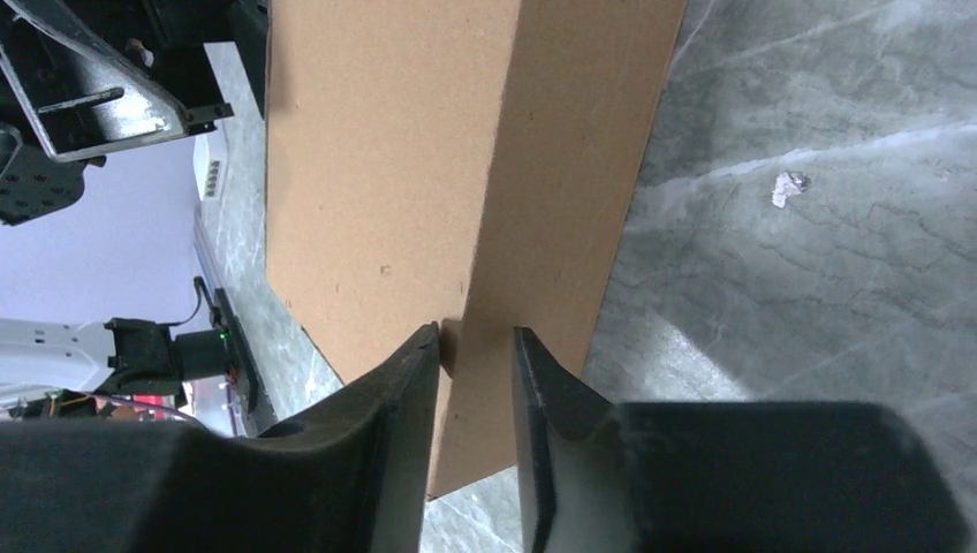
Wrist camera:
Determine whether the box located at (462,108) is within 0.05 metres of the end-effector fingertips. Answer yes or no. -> No
